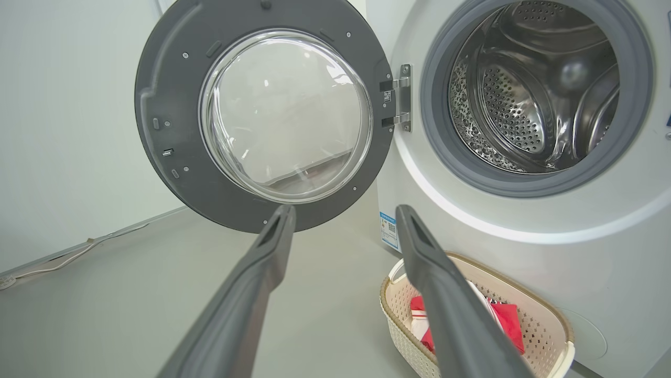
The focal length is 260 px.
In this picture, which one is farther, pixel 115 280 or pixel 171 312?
pixel 115 280

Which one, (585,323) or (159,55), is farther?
(585,323)

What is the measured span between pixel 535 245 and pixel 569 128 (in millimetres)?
417

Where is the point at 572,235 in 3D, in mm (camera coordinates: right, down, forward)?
(378, 41, 398)

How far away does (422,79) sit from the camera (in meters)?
0.504

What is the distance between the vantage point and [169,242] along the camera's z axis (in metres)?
1.104

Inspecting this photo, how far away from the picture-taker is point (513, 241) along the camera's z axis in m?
0.467

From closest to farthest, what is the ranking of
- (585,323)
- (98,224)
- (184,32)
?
(184,32) < (585,323) < (98,224)

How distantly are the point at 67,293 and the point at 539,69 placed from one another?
66.05 inches

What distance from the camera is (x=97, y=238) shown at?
3.587 ft

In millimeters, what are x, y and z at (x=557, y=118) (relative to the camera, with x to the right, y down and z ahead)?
(584, -241, 654)

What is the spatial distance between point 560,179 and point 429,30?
33.8 centimetres

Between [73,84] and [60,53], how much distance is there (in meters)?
0.103

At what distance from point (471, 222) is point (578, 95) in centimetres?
44.3

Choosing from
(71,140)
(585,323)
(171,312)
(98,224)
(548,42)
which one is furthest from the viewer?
(98,224)

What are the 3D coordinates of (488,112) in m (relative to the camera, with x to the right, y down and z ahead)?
(0.470, -0.300, 0.777)

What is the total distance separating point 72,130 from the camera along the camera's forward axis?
2.974ft

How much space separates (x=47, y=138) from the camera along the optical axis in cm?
88.3

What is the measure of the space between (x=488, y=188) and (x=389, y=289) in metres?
0.275

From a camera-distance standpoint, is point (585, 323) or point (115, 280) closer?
point (585, 323)

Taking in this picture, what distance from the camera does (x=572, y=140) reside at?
0.634 meters

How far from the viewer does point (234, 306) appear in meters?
0.067

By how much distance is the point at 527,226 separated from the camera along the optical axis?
0.456 m
